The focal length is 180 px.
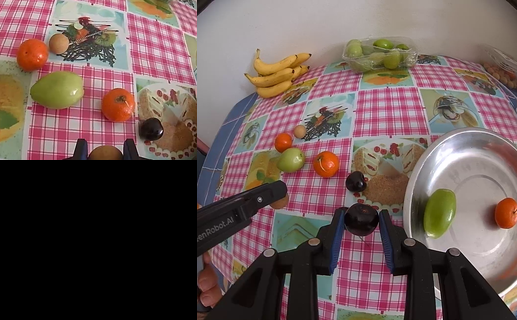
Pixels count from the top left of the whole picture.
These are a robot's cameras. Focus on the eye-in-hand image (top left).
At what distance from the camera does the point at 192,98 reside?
0.26 metres

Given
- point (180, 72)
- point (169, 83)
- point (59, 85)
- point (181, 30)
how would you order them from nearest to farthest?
point (59, 85)
point (169, 83)
point (180, 72)
point (181, 30)

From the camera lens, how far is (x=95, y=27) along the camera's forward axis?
0.26m

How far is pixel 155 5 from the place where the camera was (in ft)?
1.12

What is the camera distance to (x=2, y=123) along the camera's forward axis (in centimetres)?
16.7

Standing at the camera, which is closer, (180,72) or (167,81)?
(167,81)

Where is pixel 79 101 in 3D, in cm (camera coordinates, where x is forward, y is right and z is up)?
(20.4, -2.2, -2.5)

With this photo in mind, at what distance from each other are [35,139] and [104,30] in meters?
0.18

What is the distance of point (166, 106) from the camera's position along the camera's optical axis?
23.4 cm

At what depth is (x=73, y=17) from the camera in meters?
0.26

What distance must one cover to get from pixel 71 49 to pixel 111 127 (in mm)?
113

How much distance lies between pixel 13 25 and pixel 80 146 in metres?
0.20

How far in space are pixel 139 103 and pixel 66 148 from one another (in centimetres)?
10.9

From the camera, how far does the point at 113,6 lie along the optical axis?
0.30 m

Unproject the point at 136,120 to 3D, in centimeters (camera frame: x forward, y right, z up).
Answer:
(21.3, 4.7, -4.9)

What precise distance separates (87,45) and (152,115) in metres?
0.13

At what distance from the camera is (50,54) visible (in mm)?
221

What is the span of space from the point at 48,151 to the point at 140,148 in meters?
0.11

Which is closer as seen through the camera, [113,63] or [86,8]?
[113,63]

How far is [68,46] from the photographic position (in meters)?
0.23

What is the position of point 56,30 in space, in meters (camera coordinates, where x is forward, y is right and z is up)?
(0.241, -0.059, 0.070)

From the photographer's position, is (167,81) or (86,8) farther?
(86,8)

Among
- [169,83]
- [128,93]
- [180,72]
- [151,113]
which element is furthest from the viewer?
[180,72]
